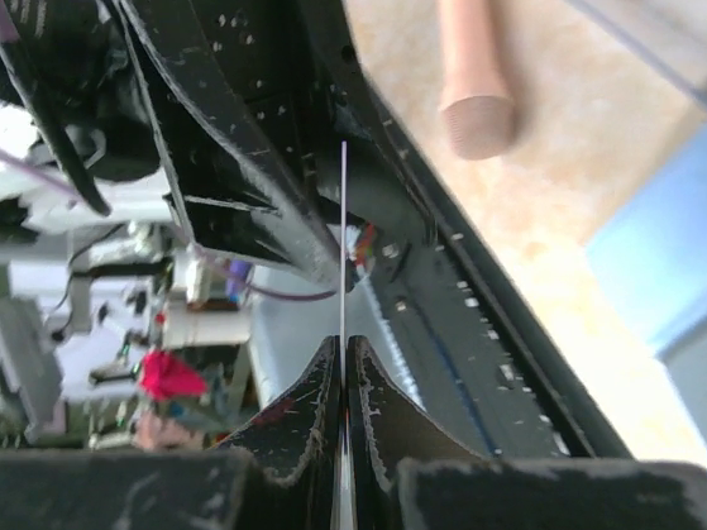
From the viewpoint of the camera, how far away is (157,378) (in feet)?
9.349

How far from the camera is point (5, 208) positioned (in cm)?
45.7

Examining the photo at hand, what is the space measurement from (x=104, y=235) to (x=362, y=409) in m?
0.844

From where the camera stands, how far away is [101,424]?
3.329 metres

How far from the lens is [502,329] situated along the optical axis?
0.392 m

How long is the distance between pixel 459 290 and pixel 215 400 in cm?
347.1

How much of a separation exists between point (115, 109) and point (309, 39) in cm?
12.9

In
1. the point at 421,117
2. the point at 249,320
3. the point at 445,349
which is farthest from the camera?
the point at 249,320

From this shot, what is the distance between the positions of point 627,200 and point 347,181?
166 millimetres

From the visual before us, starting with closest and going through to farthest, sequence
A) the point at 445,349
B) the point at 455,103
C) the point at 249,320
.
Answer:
the point at 455,103
the point at 445,349
the point at 249,320

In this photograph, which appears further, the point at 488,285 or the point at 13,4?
the point at 488,285

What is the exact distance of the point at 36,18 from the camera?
232 mm

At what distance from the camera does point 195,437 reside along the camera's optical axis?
3.453m

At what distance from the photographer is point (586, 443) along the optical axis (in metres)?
0.320

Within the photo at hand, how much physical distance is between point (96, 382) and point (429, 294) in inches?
112.30

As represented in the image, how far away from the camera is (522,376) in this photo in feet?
1.211

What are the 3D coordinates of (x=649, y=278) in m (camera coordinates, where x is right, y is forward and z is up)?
(0.150, 0.273, -0.007)

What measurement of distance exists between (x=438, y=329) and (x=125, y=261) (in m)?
1.204

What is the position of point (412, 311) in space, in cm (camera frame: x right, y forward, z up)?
(5.4, 49.4, -4.2)

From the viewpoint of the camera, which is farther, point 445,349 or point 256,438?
point 445,349

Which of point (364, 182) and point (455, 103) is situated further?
point (455, 103)

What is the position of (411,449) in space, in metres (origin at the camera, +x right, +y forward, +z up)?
(0.008, 0.075, -0.026)

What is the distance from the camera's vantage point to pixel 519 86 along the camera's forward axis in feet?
1.237
